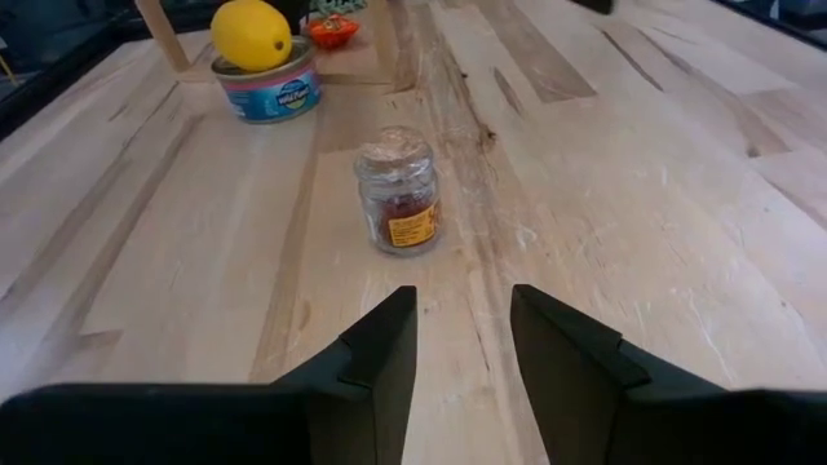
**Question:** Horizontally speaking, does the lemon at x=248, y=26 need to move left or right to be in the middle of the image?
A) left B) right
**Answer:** B

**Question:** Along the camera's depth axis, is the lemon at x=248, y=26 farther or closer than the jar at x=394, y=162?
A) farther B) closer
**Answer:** A

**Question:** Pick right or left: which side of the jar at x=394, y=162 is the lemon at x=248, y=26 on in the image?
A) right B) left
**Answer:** B

